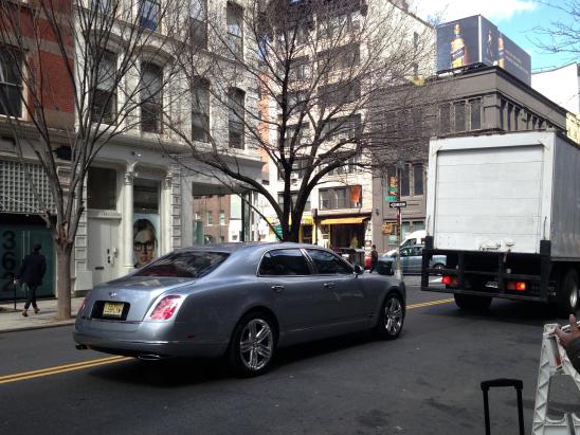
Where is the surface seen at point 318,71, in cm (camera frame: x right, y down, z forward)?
(81, -419, 1645)

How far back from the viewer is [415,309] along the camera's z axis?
522 inches

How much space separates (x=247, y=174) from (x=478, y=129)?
22009 mm

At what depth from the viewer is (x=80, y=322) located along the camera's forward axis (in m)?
6.47

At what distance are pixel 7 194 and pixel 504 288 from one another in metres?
13.9

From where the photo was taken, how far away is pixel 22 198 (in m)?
17.2

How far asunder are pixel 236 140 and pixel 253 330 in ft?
47.8

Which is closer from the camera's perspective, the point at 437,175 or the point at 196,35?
the point at 437,175

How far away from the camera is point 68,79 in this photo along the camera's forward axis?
18.3 metres

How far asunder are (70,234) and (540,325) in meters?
10.5

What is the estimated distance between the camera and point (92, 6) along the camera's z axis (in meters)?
13.1

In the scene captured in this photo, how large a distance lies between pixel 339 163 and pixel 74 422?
13.5 meters

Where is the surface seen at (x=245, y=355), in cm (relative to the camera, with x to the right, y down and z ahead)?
(-51, 157, 649)

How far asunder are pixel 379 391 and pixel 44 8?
35.1ft

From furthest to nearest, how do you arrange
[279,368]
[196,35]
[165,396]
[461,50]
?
[461,50], [196,35], [279,368], [165,396]

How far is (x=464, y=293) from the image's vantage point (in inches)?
454

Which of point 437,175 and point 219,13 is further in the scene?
point 219,13

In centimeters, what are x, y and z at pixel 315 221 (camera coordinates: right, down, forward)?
(211, 35, 4639)

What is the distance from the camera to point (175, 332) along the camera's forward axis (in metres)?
5.83

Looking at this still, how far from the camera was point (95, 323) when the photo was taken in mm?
6268

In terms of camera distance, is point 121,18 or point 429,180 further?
point 121,18

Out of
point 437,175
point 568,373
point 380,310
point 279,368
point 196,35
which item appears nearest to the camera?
point 568,373

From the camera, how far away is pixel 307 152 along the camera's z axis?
2317 centimetres
